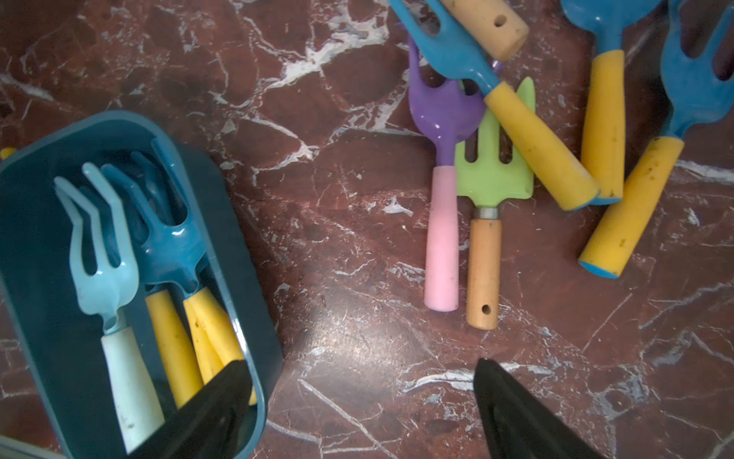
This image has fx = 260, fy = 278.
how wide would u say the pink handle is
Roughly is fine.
Around 0.02 meters
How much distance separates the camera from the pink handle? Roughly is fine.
Around 0.20 meters
